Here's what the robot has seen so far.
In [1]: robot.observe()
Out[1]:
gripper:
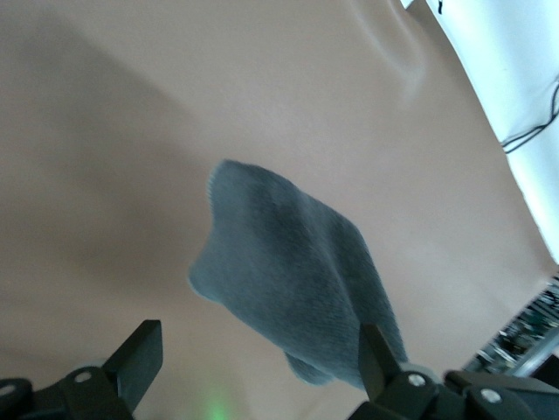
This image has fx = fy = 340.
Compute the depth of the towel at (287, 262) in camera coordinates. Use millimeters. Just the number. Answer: 183
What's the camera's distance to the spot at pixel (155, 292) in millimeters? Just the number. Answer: 581
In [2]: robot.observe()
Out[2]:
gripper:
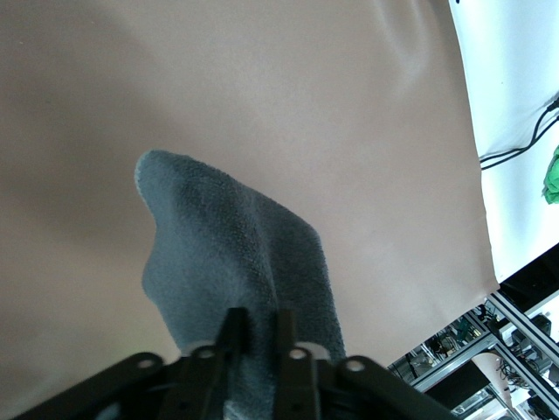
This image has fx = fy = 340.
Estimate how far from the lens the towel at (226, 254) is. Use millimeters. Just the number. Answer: 154
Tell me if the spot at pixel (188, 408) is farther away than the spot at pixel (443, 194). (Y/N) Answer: N
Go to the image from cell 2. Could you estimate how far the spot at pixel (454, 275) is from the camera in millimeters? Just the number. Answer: 1039
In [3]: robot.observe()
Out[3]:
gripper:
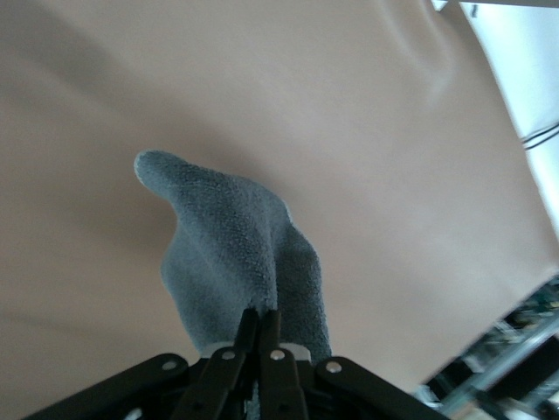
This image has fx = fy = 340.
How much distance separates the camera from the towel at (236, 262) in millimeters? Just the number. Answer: 159
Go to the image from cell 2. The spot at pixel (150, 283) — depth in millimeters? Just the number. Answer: 188
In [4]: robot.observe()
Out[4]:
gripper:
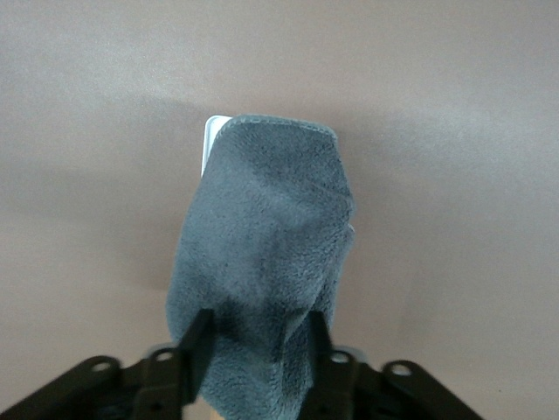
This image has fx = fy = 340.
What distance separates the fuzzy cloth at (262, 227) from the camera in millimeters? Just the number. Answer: 155
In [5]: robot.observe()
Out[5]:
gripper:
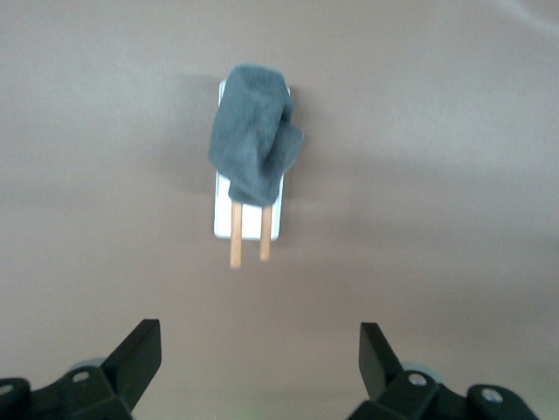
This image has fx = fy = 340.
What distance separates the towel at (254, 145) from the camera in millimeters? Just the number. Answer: 357
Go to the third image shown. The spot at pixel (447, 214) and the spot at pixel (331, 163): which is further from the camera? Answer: spot at pixel (447, 214)
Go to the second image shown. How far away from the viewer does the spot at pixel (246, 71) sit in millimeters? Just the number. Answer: 444
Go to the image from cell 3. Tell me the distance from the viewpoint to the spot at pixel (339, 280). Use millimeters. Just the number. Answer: 778
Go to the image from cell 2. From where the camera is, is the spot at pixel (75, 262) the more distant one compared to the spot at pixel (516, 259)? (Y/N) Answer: N
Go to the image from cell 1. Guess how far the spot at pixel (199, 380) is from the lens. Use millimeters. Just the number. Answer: 720
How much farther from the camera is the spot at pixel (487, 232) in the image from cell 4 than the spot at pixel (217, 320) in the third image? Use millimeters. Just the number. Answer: 166
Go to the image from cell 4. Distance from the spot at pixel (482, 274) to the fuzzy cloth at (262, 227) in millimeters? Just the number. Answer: 301
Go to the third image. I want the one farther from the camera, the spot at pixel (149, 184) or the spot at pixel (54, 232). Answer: spot at pixel (54, 232)
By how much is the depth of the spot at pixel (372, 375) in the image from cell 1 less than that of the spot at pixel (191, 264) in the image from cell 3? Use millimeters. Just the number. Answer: 64
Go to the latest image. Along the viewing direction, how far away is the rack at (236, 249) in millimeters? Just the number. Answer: 447
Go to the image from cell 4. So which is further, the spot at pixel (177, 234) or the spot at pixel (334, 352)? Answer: spot at pixel (177, 234)
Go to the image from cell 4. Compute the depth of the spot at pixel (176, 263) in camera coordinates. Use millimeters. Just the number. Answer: 171
